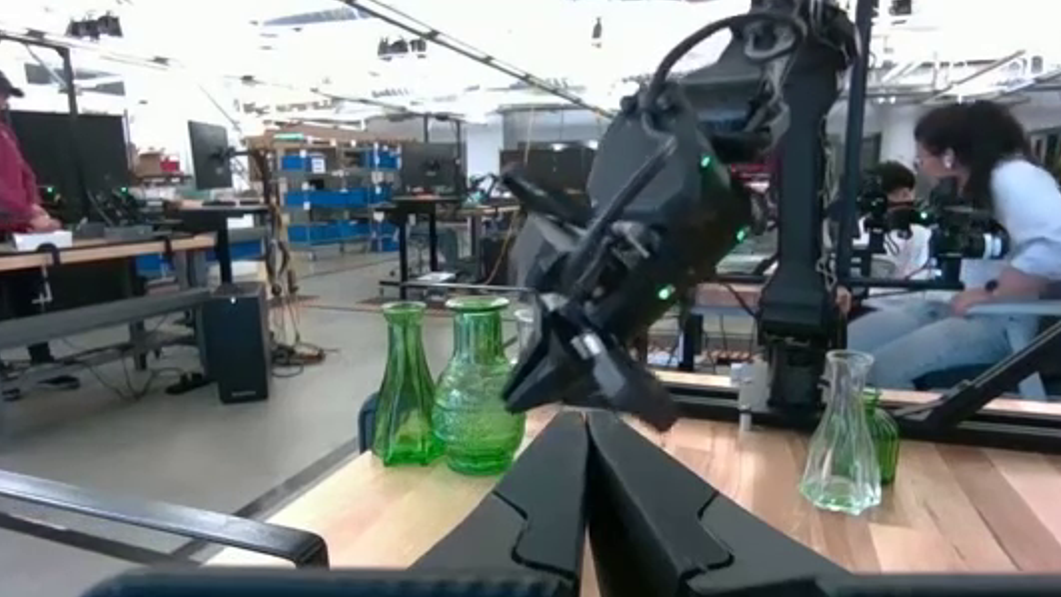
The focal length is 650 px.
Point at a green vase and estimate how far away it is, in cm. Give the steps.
Pixel: (476, 426)
Endpoints: (479, 296), (479, 474)
Size in pixels = 474 − 296 = 178 px
True size ≈ 13.9 cm
Distance = focal length × true size / size in pixels = 650 × 13.9 / 178 = 50.8 cm
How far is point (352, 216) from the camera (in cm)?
539.0
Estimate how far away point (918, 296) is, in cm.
186.6
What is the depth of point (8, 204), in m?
3.03
